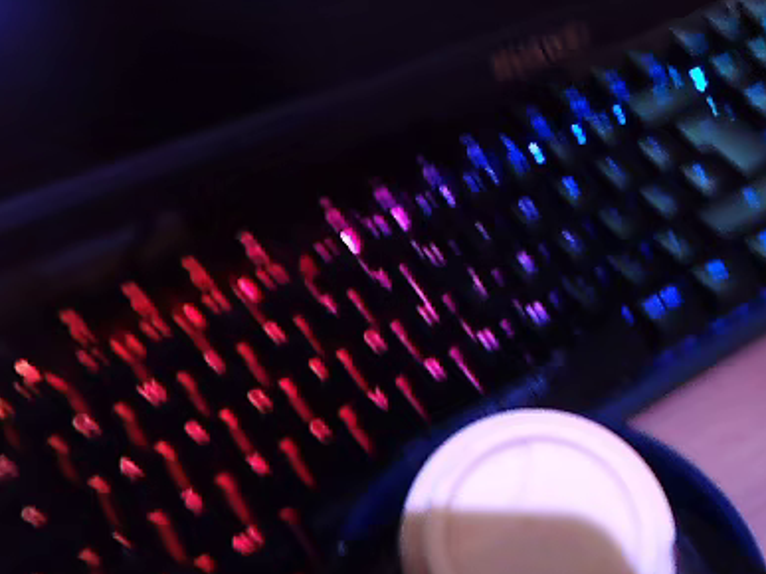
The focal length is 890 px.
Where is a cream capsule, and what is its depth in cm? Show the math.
Pixel: (539, 545)
Opposite edges: (400, 554), (675, 554)
Span in pixels = 675 - 400 = 275 px
Real span: about 3.6 cm
Distance = focal length * real span / span in pixels = 890 * 3.6 / 275 = 11.7 cm
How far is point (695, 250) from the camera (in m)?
0.295
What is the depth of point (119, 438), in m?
0.249
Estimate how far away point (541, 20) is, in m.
0.228
